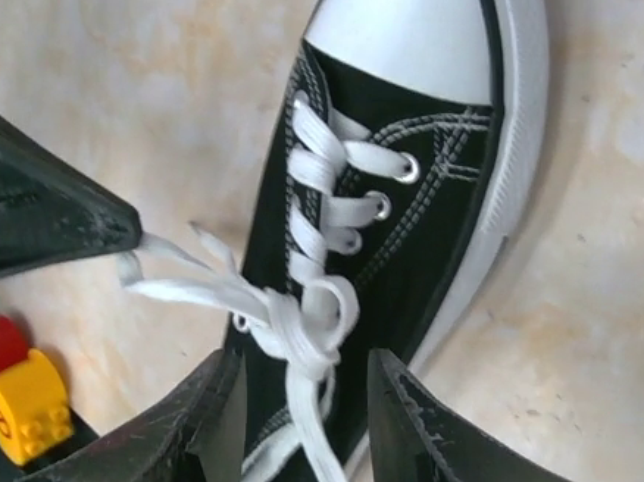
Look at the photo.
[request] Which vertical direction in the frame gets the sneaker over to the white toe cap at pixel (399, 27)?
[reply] up
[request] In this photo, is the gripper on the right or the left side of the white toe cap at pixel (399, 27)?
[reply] left
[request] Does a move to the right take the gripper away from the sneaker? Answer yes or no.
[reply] no
